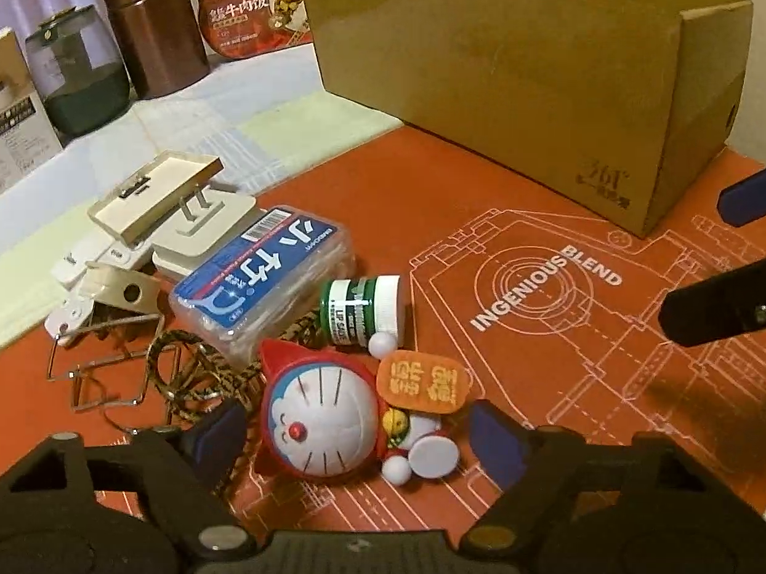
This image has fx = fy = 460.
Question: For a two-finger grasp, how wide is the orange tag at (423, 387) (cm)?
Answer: around 2.0 cm

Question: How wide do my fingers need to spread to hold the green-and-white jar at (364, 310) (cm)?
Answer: around 3.5 cm

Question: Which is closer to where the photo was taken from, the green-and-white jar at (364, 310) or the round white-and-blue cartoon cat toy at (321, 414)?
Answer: the round white-and-blue cartoon cat toy

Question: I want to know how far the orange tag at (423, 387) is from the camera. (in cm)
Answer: around 14.8 cm

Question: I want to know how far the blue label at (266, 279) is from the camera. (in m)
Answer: around 0.205 m

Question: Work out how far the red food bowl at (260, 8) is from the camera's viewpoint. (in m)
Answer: around 0.533 m

